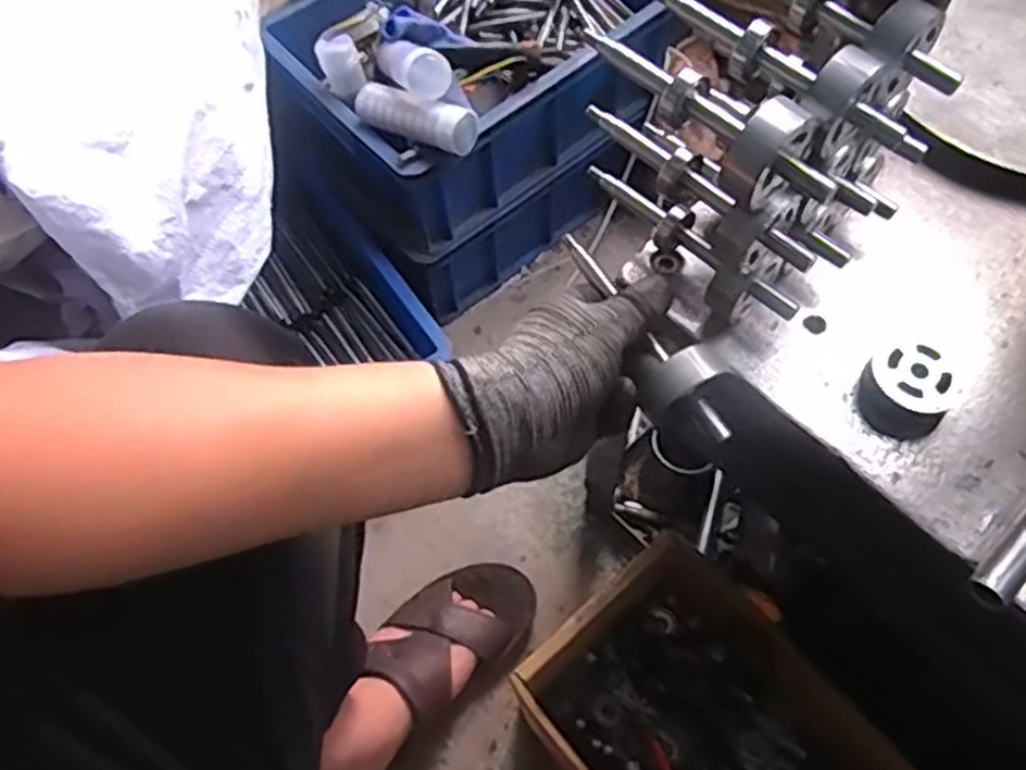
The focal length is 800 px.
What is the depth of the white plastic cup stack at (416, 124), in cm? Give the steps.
Opposite edges: (354, 100), (477, 136)
Physical span ≈ 12.5 cm
Apparent span = √((477 − 354)² + (136 − 100)²) = 128 px
Distance = focal length × physical span ÷ apparent span = 800 × 12.5 ÷ 128 = 78.1 cm
